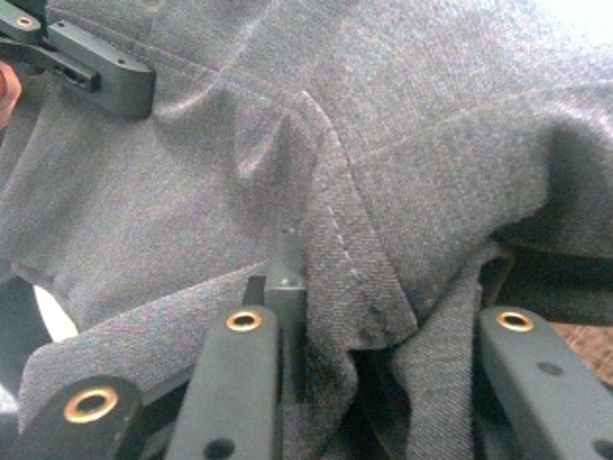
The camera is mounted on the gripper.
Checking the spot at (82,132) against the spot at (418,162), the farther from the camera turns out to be the spot at (82,132).
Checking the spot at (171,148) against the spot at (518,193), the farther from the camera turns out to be the spot at (171,148).
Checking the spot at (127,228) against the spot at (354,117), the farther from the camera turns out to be the spot at (127,228).
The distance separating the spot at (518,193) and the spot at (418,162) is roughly 0.017 m.
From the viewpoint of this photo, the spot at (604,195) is 0.066 m away.
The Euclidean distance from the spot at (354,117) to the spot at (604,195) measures 0.045 m.
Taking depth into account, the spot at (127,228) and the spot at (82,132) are 0.057 m apart.
